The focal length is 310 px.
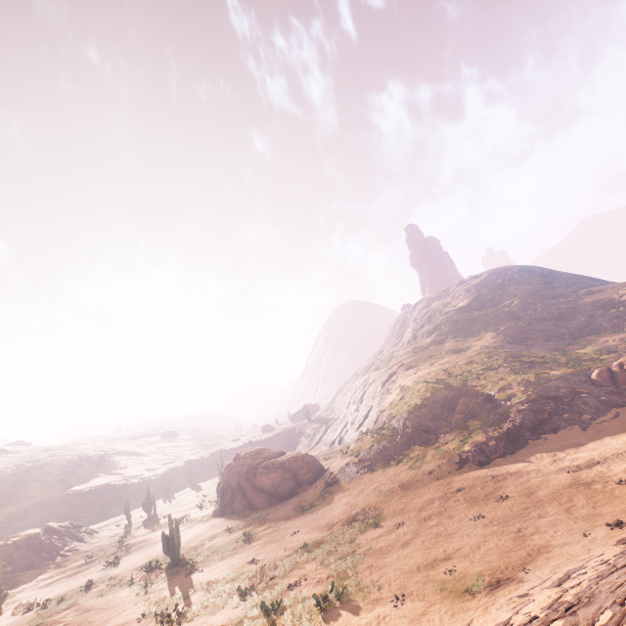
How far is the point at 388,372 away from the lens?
4669cm

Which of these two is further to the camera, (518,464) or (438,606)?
(518,464)

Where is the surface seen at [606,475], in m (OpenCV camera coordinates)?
(14.03, 7.78, 14.95)

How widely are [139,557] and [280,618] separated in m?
19.3

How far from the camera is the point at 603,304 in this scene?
4291 centimetres

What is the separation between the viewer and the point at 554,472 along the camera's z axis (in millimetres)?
16938

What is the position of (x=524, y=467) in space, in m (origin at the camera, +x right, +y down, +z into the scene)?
(12.78, 9.30, 18.89)

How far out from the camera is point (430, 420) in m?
27.1

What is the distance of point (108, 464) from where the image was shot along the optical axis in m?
69.2

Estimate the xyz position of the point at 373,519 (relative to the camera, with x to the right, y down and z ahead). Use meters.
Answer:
(3.35, 11.50, 17.41)

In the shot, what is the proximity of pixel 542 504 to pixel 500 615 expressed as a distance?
8311 millimetres

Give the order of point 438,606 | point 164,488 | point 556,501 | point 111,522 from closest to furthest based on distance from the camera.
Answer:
point 438,606
point 556,501
point 111,522
point 164,488

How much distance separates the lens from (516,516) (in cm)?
1368

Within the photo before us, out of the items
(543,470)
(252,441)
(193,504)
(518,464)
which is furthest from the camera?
(252,441)

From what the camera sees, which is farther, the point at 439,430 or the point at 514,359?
the point at 514,359

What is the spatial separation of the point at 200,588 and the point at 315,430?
49353 millimetres

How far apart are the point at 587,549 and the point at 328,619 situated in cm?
882

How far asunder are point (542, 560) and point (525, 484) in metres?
7.37

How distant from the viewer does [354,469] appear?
25.8m

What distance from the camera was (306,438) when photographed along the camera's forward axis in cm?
6469

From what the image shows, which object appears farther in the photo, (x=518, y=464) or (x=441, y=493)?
(x=518, y=464)

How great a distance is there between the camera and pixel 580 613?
517 cm

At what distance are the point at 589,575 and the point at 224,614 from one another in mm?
13269
